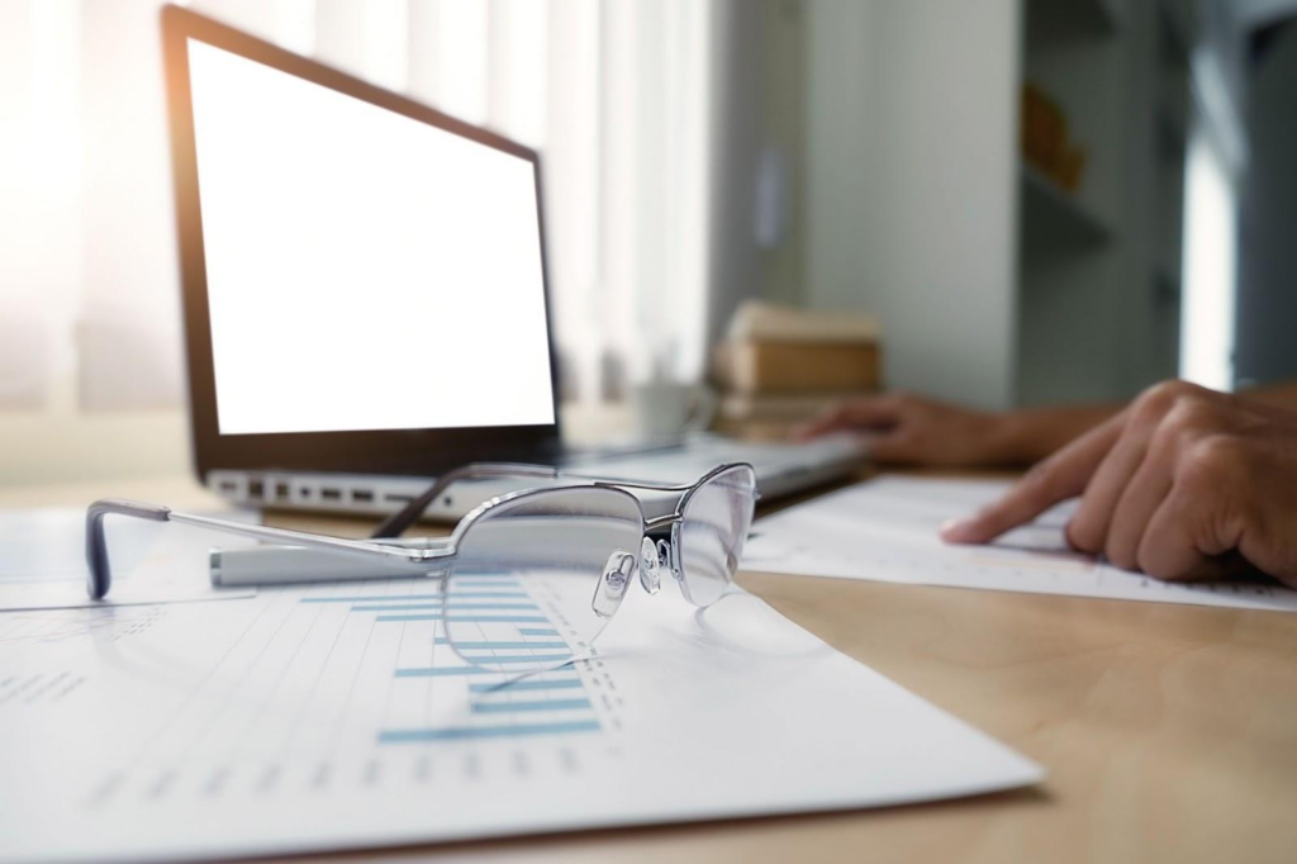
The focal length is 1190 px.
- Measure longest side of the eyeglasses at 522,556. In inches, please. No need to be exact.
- Around 5 inches
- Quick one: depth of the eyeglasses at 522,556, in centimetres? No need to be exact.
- Around 24 centimetres
